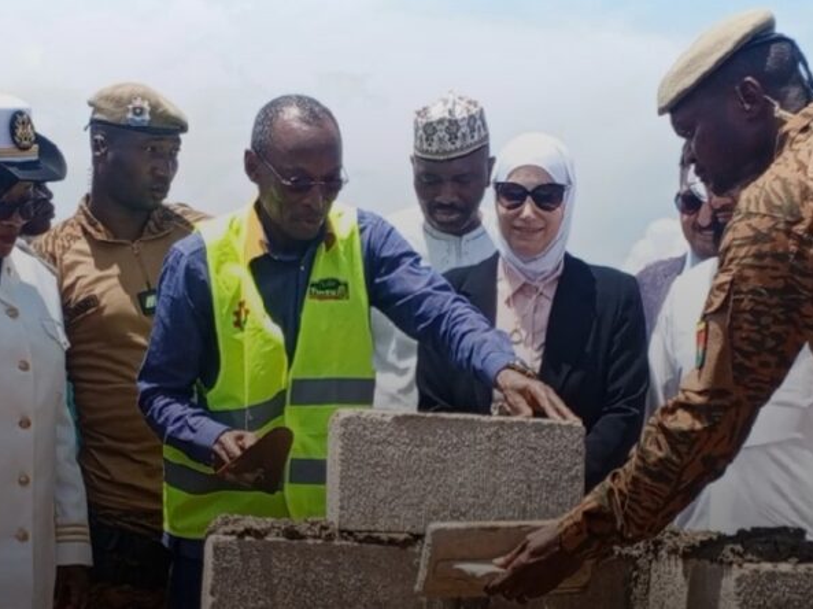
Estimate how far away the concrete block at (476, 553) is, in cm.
366.2
